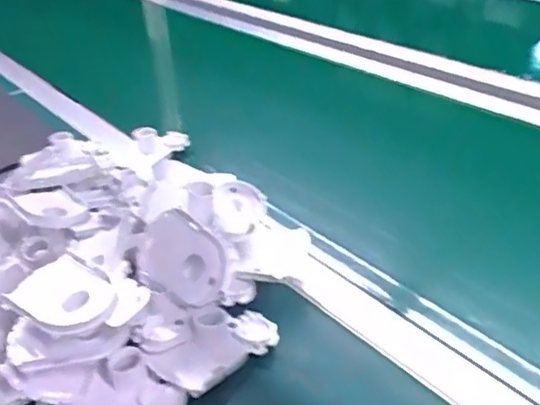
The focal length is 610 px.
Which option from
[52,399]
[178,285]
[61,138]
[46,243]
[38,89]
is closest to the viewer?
[52,399]

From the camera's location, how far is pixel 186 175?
0.623 m

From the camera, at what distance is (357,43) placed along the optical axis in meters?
1.290

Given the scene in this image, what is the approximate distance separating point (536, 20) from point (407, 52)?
13.31 inches

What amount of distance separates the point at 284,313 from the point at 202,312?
0.236 ft

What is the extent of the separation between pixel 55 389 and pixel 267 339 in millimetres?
167

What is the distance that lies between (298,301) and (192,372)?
0.369 feet

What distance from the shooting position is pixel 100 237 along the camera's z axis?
54.0cm

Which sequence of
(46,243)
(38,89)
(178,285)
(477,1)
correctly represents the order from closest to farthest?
(178,285)
(46,243)
(38,89)
(477,1)

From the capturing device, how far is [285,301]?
1.720 ft

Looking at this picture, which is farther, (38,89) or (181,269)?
(38,89)

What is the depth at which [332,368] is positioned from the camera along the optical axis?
19.40 inches

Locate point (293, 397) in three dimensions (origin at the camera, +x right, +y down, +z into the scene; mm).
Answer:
(18, 153, 476)

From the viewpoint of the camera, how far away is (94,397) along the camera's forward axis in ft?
1.483

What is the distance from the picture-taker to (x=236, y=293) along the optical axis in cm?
54.0

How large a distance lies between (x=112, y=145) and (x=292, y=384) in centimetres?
43.8

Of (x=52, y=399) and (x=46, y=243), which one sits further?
(x=46, y=243)

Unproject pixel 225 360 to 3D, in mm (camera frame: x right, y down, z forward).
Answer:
(-35, 124, 473)

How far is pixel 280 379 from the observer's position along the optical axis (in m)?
0.480

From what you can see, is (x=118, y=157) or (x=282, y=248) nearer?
(x=282, y=248)

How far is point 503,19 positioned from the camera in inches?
54.69

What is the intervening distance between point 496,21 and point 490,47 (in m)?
0.138

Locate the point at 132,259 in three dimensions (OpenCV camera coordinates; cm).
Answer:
(-10.7, 4.5, 47.1)
